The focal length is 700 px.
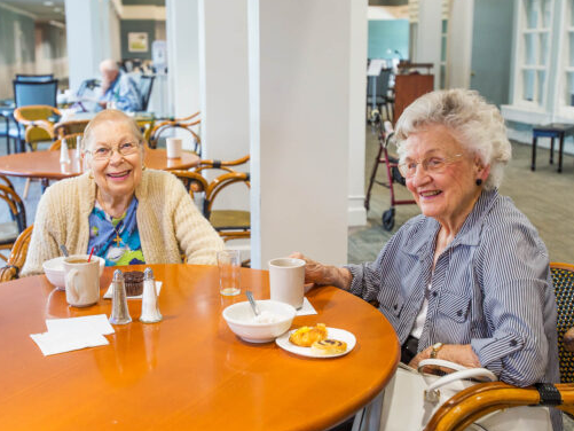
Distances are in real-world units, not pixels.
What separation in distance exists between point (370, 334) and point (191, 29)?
6.34 metres

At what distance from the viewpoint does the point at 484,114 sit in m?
1.71

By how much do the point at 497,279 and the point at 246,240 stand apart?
319 cm

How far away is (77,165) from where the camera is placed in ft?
12.1

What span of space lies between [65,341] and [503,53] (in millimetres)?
12237

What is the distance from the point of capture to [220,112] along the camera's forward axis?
4759mm

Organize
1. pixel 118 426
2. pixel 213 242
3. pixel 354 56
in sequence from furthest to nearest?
pixel 354 56
pixel 213 242
pixel 118 426

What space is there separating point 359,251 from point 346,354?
12.0 feet

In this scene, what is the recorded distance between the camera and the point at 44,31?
31873 millimetres

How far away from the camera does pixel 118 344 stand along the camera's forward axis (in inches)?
56.5

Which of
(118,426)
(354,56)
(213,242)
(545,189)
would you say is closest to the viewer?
(118,426)

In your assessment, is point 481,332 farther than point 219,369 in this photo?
Yes

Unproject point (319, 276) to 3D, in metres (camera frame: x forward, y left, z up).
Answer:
(1.83, -0.08, -0.16)

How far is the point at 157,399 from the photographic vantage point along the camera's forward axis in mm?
1184

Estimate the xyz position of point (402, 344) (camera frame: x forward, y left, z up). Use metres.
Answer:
(1.79, -0.29, -0.33)

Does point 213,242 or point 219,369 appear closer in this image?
point 219,369

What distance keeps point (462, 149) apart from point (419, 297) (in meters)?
0.38

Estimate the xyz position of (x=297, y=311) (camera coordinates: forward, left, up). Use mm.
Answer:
(1638, -24, -223)

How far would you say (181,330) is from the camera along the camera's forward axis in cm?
151

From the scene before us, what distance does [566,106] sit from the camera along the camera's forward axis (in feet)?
35.1

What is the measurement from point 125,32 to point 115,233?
17.8 meters

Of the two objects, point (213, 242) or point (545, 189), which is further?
point (545, 189)

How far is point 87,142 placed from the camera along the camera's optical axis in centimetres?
229
